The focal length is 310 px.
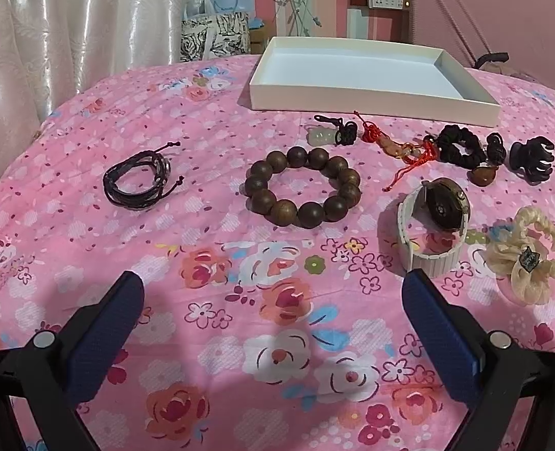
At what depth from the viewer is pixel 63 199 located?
251 mm

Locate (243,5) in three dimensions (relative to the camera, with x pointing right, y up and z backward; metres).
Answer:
(-0.125, 0.817, -0.969)

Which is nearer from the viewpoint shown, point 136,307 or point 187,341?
point 136,307

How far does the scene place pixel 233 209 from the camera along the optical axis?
0.247 meters

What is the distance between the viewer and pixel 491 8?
0.831 m

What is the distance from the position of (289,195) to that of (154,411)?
7.41 inches

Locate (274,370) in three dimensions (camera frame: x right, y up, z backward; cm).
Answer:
(-0.1, -7.9, -15.9)

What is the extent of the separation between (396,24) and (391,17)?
3.6cm

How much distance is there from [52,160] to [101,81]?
0.276 metres

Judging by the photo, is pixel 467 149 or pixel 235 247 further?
pixel 467 149

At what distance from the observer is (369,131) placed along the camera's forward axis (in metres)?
0.311

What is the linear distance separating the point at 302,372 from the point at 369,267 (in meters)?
0.083

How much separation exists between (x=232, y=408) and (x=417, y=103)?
35.7cm

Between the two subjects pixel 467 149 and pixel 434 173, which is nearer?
pixel 434 173

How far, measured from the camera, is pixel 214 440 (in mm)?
131

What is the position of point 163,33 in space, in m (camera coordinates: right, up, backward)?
(-0.265, 0.433, -0.592)

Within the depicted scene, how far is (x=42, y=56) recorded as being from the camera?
1.091ft

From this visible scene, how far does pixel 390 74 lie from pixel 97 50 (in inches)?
21.61

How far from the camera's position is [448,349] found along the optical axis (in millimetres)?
76

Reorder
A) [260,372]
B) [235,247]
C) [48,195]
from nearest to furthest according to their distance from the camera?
[260,372]
[235,247]
[48,195]

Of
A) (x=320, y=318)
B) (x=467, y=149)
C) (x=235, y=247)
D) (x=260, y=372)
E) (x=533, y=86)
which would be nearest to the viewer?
(x=260, y=372)

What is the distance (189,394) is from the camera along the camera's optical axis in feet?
0.485

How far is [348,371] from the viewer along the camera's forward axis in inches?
6.14
